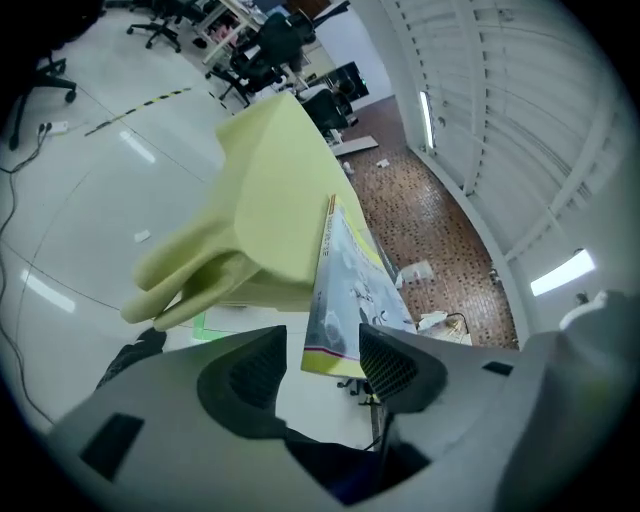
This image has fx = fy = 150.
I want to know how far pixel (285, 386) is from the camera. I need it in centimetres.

91.3 cm.

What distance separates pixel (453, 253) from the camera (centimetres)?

216.4 cm.

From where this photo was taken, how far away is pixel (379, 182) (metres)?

3.536 m.

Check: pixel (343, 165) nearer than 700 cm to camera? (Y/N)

Y.

